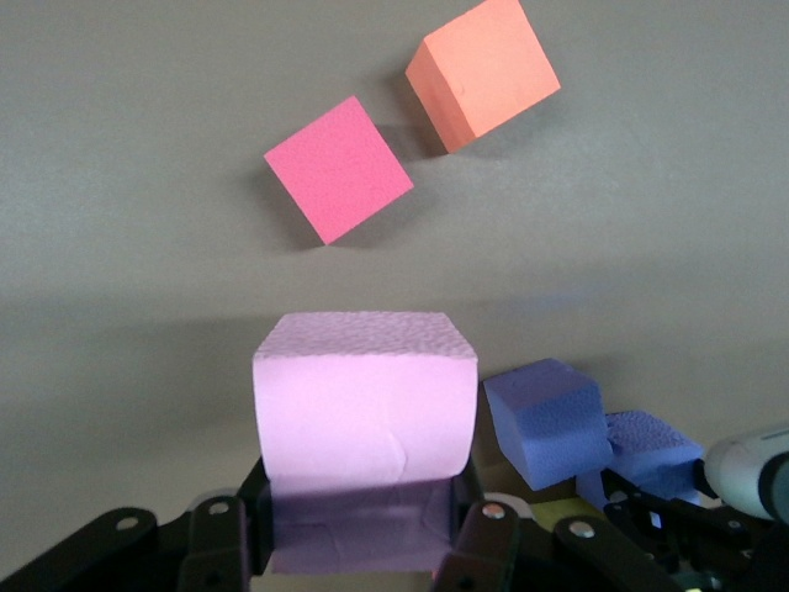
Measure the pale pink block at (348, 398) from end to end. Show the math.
True span ≈ 5.9 cm
Opposite edges: (257, 412), (476, 380)
Span in pixels = √((476 - 257)² + (412 - 380)²) = 221 px
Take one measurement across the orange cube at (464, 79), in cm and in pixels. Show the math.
True span ≈ 7.8 cm
Opposite edges: (423, 104), (535, 37)
Span in pixels = √((535 - 423)² + (104 - 37)²) = 131 px
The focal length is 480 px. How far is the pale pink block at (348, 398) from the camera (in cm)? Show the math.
Depth = focal length · true span / span in pixels = 480 · 5.9 / 221 = 12.8 cm
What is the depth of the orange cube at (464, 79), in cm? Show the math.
Depth = focal length · true span / span in pixels = 480 · 7.8 / 131 = 28.6 cm
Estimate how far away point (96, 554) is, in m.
0.10
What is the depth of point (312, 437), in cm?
12.7
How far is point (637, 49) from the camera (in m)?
0.34
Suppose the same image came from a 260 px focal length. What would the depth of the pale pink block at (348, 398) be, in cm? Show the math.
Depth = focal length · true span / span in pixels = 260 · 5.9 / 221 = 6.9 cm
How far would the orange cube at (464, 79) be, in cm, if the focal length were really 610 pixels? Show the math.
Depth = focal length · true span / span in pixels = 610 · 7.8 / 131 = 36.3 cm
